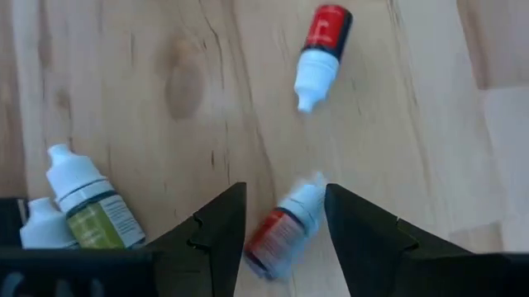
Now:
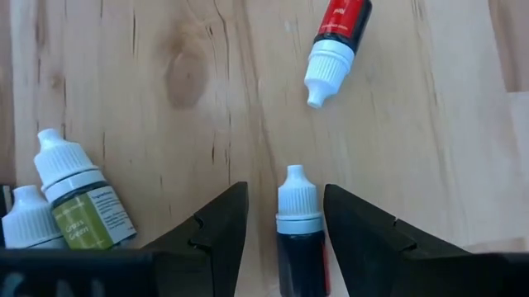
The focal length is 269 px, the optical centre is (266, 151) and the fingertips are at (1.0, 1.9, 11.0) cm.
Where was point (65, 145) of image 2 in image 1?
[75, 159]
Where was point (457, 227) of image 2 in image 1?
[440, 217]
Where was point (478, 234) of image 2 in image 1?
[459, 222]
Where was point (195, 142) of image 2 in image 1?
[195, 149]
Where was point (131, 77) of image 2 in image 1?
[132, 92]
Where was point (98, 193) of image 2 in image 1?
[109, 202]
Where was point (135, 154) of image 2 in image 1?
[140, 163]
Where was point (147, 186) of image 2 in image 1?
[152, 192]
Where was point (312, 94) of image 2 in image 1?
[302, 101]
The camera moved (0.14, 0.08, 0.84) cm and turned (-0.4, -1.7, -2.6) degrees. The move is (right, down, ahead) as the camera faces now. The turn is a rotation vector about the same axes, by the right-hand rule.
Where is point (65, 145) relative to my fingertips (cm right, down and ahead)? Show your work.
Match in image 1: (75, 159)
Lens distortion: small
With the camera's turn undone = (75, 159) rotated by (0.4, 1.7, 2.6) degrees = (87, 149)
Parallax in x = 87 − 65 = 22 px
Pixels from centre = 87 − 266 = -179 px
Depth = (focal length × move right − pixels from centre × move ahead) ÷ parallax = (269 × 0.14 − (-179) × 0.84) ÷ 22 = (37.66 − (-150.36)) ÷ 22 = 188.02 ÷ 22 = 8.5 cm
Right of the camera = (x − centre x) × depth ÷ focal length = (65 − 266) × 8.5 ÷ 269 = -6.4 cm
Down from the camera = (y − centre y) × depth ÷ focal length = (145 − 151) × 8.5 ÷ 269 = -0.2 cm
Offset = (right, down, depth) − fingertips = (-6.4, -0.2, 8.5) − (1.0, 1.9, 11.0) = (-7.4, -2.1, -2.5) cm
Between the fingers? no
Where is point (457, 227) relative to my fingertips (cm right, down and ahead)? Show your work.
Match in image 1: (440, 217)
Lens distortion: small
With the camera's turn undone = (440, 217) rotated by (0.4, 1.7, 2.6) degrees = (448, 224)
Parallax in x = 448 − 457 = -9 px, too small to triangulate
Depth ≈ 11.8 cm
Right of the camera = (x − centre x) × depth ÷ focal length = (457 − 266) × 11.8 ÷ 269 = 8.4 cm
Down from the camera = (y − centre y) × depth ÷ focal length = (227 − 151) × 11.8 ÷ 269 = 3.3 cm
Offset = (right, down, depth) − fingertips = (8.4, 3.3, 11.8) − (1.0, 1.9, 11.0) = (7.4, 1.4, 0.8) cm
Between the fingers? no
